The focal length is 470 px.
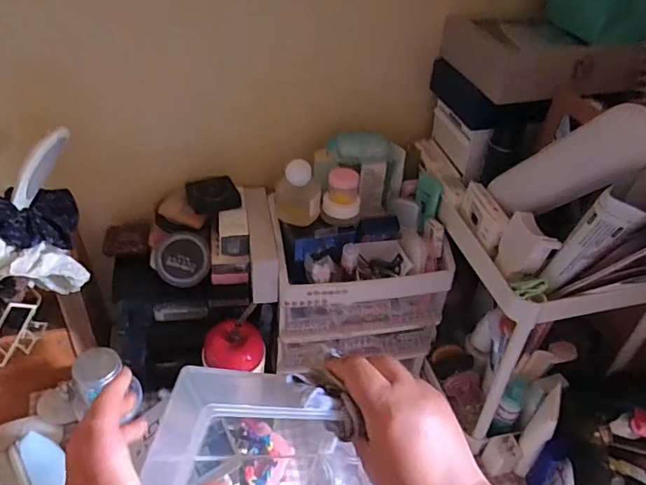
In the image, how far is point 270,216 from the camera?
0.65m

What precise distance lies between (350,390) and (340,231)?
1.019ft

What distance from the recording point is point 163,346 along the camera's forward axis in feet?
2.31

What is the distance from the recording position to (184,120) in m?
0.69

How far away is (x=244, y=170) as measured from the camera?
71.3 cm

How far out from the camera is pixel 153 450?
31.1cm

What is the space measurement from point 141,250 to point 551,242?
0.51 m

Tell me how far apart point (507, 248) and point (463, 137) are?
17.0 centimetres

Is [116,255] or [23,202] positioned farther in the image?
[116,255]

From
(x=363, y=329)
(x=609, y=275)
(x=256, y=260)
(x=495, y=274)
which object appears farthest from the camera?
(x=363, y=329)

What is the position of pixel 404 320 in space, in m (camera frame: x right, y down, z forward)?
(0.115, 0.110, 0.668)

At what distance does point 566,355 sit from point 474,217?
0.21 m

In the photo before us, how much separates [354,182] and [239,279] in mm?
203

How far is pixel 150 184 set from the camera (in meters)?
0.70

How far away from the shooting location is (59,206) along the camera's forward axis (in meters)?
0.55

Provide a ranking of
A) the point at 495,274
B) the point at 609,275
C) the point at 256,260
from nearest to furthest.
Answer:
1. the point at 609,275
2. the point at 495,274
3. the point at 256,260

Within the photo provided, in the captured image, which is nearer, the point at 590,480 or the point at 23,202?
the point at 23,202

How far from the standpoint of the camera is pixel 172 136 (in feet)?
2.27

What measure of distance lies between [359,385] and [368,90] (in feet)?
1.57

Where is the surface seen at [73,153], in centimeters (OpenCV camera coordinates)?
(-35.1, -12.5, 66.6)

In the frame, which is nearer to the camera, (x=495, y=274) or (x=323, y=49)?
(x=495, y=274)

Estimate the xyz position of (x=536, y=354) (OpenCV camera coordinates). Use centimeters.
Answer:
(27.0, 14.2, 59.9)

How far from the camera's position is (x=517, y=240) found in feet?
1.68
